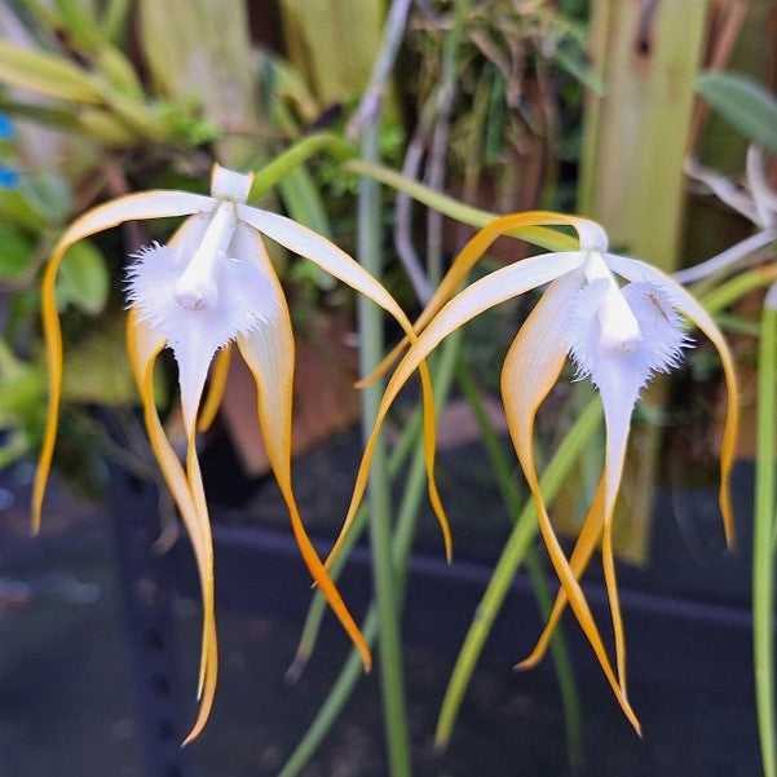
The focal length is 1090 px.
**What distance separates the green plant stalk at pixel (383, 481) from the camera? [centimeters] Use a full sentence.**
The green plant stalk at pixel (383, 481) has a depth from the camera of 21.5 centimeters.

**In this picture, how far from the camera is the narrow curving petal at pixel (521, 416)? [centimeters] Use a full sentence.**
Measured from the camera, the narrow curving petal at pixel (521, 416) is 16.4 centimeters away.

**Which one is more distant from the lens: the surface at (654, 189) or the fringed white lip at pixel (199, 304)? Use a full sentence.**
In this photo, of the surface at (654, 189) and the fringed white lip at pixel (199, 304), the more distant one is the surface at (654, 189).

